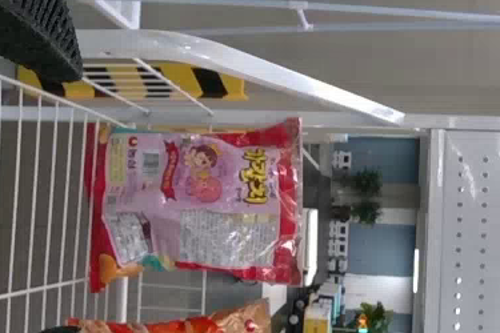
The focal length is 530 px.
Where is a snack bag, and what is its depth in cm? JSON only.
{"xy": [194, 201], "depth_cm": 51.4}
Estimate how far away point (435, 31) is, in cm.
154.8
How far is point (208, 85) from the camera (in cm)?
160.9
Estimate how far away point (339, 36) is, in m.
1.594
